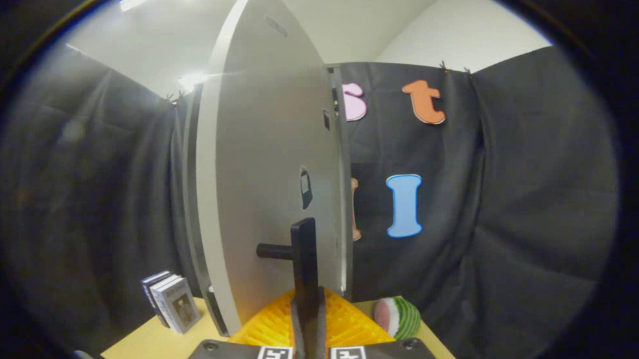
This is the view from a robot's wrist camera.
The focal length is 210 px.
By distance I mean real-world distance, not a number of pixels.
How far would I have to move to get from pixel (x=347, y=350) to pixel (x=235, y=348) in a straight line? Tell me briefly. Just about 0.046 metres.
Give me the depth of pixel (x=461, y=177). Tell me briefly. That's 0.802 metres.
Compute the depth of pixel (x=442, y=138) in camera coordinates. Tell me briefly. 0.831 metres, roughly.
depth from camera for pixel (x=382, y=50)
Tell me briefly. It's about 1.906 metres away.
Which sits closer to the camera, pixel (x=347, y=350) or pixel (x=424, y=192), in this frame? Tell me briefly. That's pixel (x=347, y=350).
